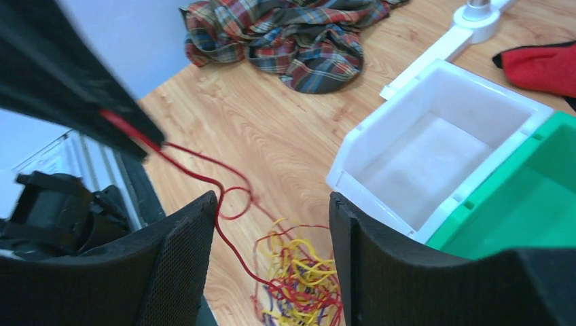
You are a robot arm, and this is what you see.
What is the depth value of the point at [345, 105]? 0.423 m
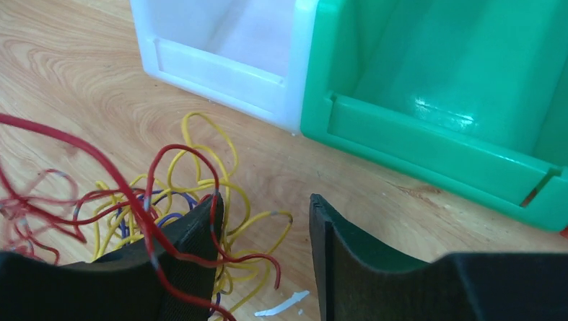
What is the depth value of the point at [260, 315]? 0.174 m
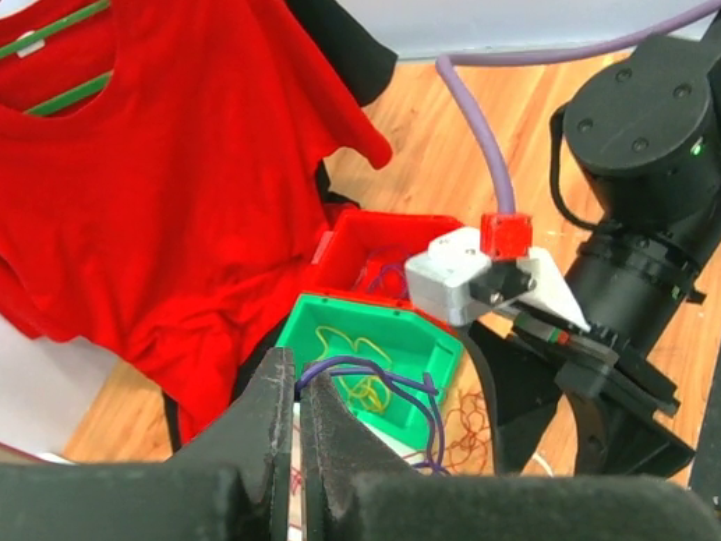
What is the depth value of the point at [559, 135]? 0.316 m
